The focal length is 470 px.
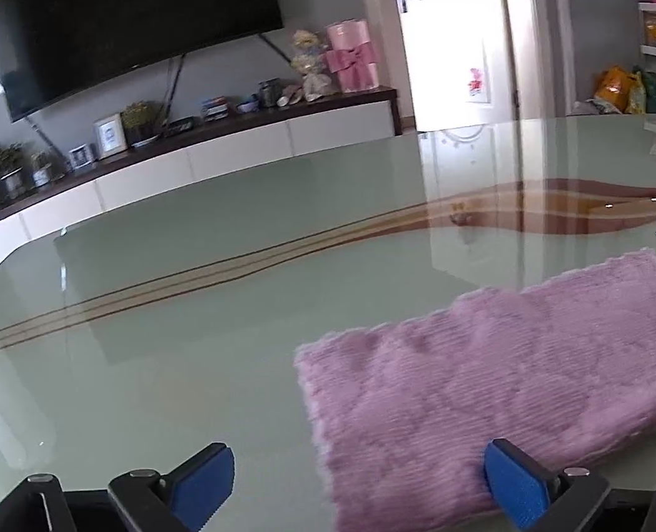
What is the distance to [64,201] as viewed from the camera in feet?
5.288

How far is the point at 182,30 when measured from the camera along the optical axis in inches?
63.71

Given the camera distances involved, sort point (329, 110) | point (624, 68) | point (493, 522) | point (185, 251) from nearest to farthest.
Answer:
point (493, 522) → point (185, 251) → point (329, 110) → point (624, 68)

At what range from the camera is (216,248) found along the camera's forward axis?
0.401 metres

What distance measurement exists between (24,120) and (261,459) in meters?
2.175

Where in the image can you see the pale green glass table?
[205, 345]

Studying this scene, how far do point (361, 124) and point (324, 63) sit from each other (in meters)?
0.342

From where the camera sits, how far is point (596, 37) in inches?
73.39

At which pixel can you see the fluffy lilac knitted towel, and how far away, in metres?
(518, 383), 0.168 metres

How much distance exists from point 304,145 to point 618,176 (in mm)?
1356

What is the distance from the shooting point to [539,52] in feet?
6.254

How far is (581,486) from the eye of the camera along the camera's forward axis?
7.7 cm

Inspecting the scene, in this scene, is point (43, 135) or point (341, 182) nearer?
point (341, 182)

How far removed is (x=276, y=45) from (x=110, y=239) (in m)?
1.530

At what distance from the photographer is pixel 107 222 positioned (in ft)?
1.963

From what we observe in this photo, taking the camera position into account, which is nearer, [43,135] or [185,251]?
[185,251]

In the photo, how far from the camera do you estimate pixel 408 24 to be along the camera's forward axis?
258.0cm

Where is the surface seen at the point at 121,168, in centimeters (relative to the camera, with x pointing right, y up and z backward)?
(-76.3, 38.5, -160.6)

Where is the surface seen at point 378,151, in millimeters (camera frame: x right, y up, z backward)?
(64, 152, -604)
